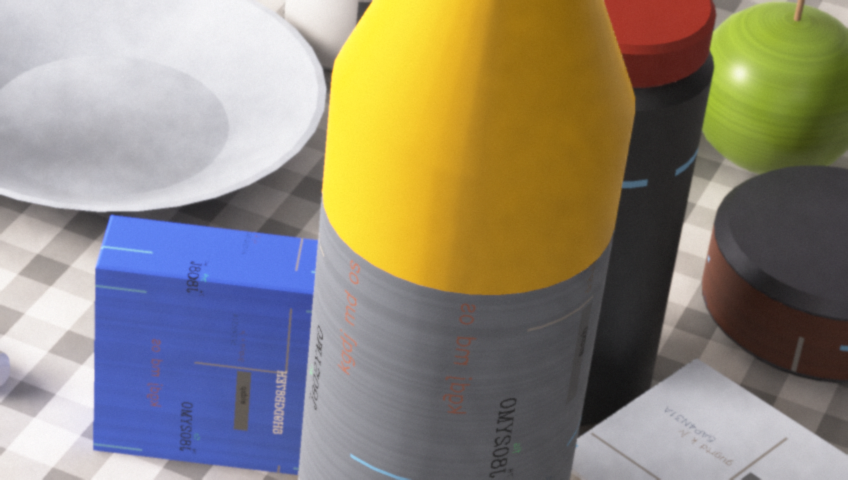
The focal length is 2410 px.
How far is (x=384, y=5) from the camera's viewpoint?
0.58m

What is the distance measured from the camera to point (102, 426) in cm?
74.6

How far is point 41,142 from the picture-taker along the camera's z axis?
87.3 centimetres

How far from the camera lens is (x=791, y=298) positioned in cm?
79.5

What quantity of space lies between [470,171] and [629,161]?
14.9 centimetres

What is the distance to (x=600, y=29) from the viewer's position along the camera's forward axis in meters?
0.58

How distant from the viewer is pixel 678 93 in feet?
2.32

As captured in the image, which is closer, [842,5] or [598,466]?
[598,466]

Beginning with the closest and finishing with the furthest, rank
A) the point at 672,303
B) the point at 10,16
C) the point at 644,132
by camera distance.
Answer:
the point at 644,132, the point at 672,303, the point at 10,16

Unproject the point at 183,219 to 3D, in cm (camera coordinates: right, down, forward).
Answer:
(-8.5, -0.7, 85.1)

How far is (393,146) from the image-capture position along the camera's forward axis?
575 mm

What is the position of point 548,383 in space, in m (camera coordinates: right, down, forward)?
(0.032, 0.037, 0.621)

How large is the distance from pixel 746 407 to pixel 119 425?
196 mm

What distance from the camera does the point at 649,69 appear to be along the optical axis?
2.280ft

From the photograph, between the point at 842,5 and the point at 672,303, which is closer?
the point at 672,303

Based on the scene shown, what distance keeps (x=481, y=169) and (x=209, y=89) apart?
354 mm

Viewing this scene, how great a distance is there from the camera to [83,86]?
903 millimetres

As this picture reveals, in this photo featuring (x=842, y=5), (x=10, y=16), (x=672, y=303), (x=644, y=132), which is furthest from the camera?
(x=842, y=5)

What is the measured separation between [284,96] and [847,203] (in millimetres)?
210

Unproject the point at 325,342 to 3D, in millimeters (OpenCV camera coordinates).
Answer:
(-26, 27, 630)

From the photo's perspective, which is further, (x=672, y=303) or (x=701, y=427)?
(x=672, y=303)

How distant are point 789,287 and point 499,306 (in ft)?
0.74

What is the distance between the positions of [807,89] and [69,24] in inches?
11.07
